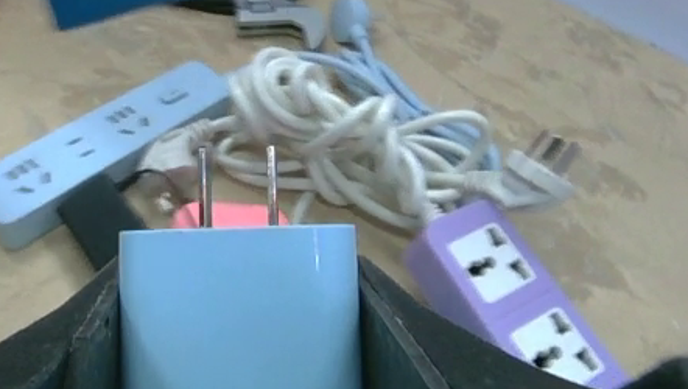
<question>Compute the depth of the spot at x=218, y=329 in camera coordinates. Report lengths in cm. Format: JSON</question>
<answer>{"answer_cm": 10.9}</answer>
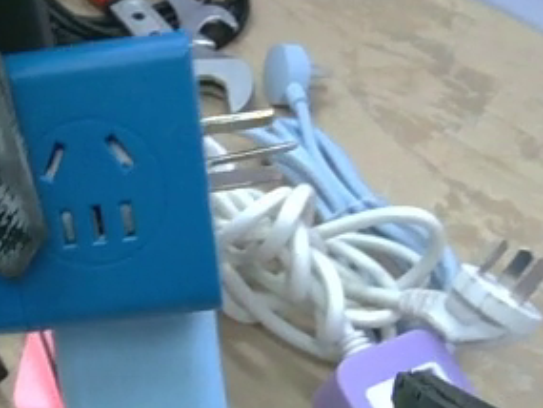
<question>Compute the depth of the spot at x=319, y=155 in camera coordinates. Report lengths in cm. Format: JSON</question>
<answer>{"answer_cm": 45.4}</answer>
